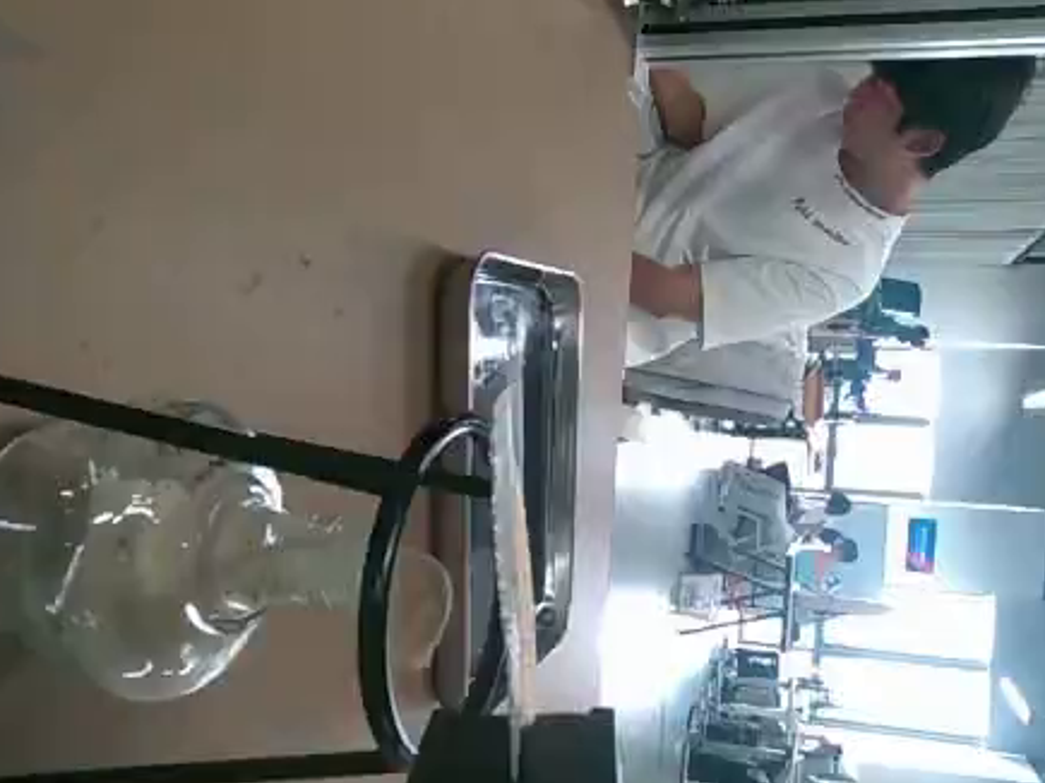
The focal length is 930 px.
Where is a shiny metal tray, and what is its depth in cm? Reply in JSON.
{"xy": [508, 313], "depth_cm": 58.4}
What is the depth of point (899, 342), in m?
5.773
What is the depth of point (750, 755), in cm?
611.4
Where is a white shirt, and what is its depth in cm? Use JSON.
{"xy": [753, 205], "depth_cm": 146.6}
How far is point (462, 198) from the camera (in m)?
0.508
